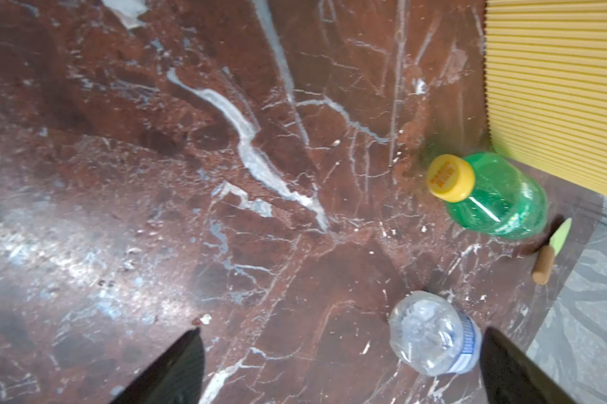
Suppose a sheet of paper hides the photo's right half. Would most of the yellow cap at (450, 173) be hidden?
yes
To get the green bottle at (494, 198) more centred, should the arm rotate the camera a bit left?
no
